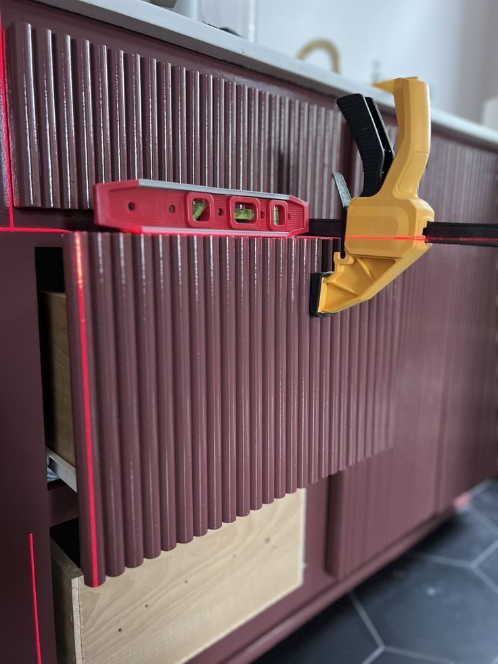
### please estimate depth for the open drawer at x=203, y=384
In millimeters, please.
Roughly 703 millimeters

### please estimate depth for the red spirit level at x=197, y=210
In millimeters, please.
Roughly 711 millimeters

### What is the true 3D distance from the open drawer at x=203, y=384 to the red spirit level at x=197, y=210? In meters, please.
Roughly 0.160 meters

